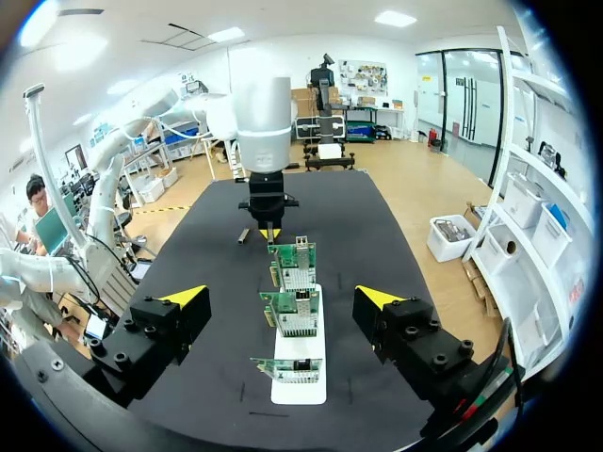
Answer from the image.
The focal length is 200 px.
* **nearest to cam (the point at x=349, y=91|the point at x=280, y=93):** the point at x=280, y=93
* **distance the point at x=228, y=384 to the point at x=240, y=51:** 4.24 m
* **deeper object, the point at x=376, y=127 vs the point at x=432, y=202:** the point at x=376, y=127
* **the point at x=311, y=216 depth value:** 0.56 m
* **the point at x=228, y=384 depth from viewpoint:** 0.22 m
